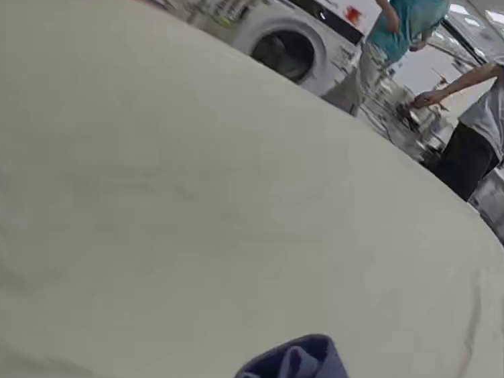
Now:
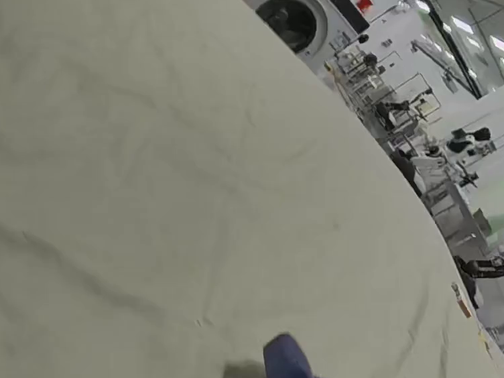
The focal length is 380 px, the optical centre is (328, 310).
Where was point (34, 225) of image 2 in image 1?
[58, 343]
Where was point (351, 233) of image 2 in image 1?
[387, 256]
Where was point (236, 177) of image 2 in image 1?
[253, 235]
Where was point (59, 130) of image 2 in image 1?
[64, 242]
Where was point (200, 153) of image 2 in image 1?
[211, 222]
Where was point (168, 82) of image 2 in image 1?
[166, 157]
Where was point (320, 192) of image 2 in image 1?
[347, 222]
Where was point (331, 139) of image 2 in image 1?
[350, 161]
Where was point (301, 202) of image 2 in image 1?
[327, 239]
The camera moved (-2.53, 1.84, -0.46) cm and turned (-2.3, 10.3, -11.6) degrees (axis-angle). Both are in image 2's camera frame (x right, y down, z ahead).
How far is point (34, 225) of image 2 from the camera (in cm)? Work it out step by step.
In image 1: (58, 343)
Lens distortion: too large to triangulate
Depth ≈ 13.0 cm
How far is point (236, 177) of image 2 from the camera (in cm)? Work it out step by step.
In image 1: (253, 235)
Lens distortion: too large to triangulate
Depth ≈ 29.7 cm
